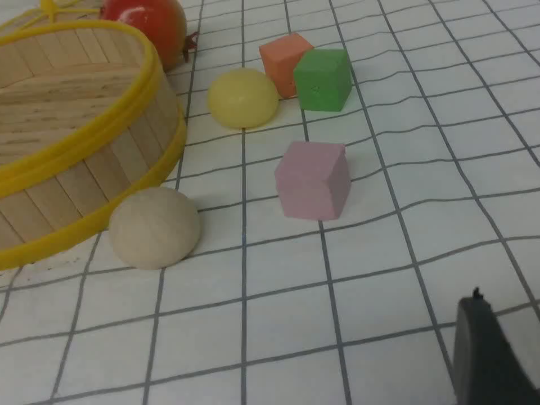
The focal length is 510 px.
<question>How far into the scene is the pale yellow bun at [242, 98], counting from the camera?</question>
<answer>Somewhere near 39.5 cm.</answer>
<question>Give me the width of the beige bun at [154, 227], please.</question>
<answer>It's about 5.4 cm across.</answer>
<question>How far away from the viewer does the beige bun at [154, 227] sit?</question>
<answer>Close to 29.9 cm.</answer>
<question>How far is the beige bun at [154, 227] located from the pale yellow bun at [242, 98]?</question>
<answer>Around 14.1 cm, point to point.</answer>
